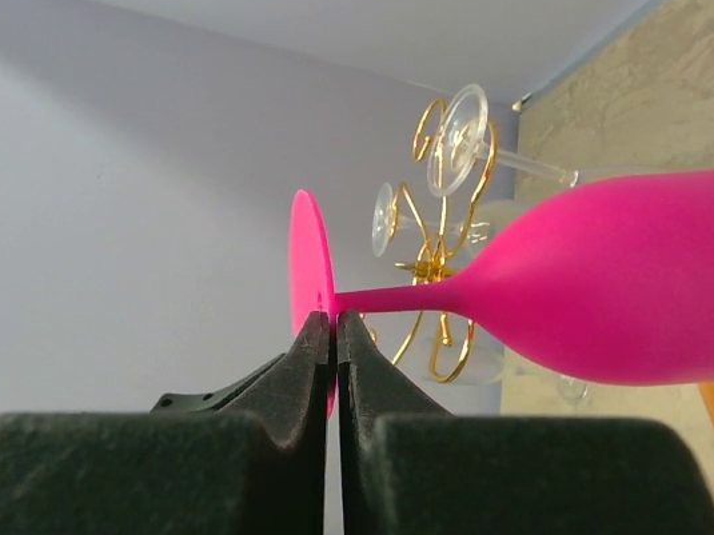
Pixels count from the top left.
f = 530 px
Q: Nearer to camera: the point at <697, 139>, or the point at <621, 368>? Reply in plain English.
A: Of the point at <697, 139> and the point at <621, 368>, the one in front from the camera's view is the point at <621, 368>.
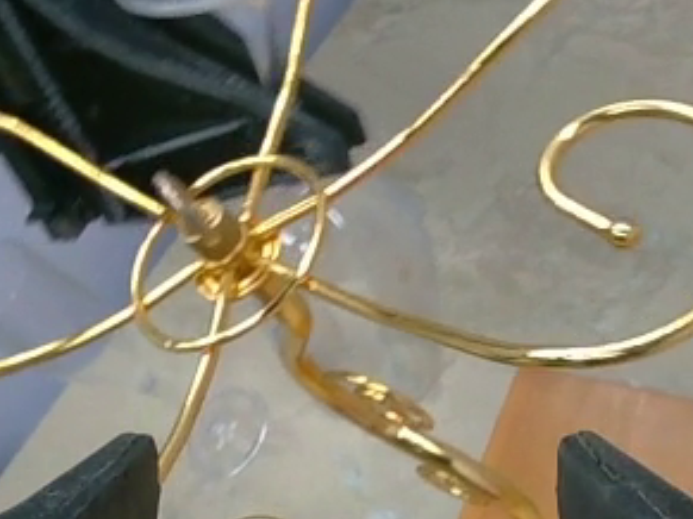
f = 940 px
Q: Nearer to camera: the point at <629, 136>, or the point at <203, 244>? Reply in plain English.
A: Of the point at <629, 136> and the point at <203, 244>, the one in front from the camera's view is the point at <203, 244>.
